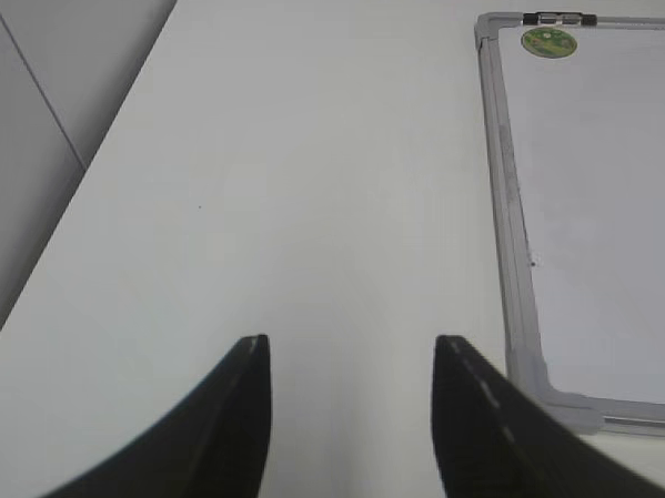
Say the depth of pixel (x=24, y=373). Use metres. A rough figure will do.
Depth: 0.35 metres.

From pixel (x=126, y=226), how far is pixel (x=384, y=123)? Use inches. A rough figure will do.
~10 inches

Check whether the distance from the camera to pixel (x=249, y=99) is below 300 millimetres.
No

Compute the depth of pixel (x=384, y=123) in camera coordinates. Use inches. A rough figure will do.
It's about 20 inches away.

